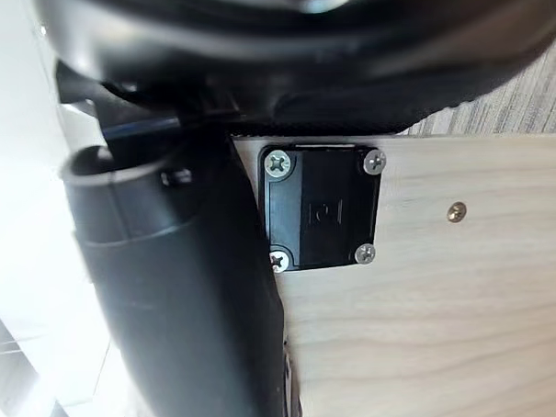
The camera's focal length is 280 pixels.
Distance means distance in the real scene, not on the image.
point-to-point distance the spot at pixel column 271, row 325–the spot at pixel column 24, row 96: 97 mm.
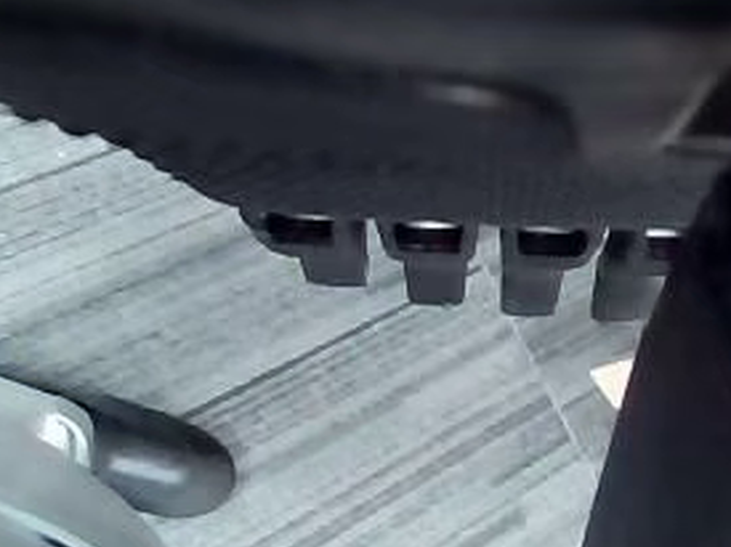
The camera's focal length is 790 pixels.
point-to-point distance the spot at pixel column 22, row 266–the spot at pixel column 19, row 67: 548 mm.
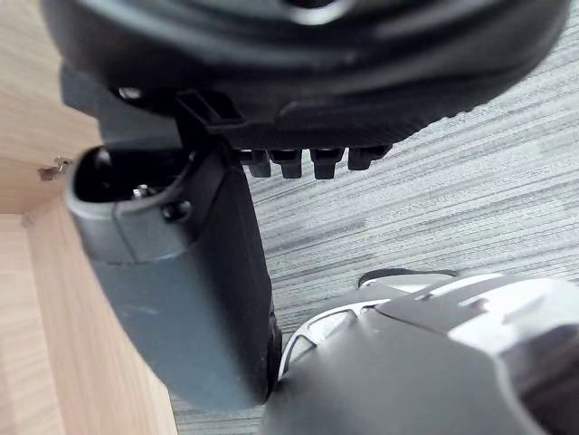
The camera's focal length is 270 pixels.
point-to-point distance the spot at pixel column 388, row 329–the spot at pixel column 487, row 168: 510 mm.
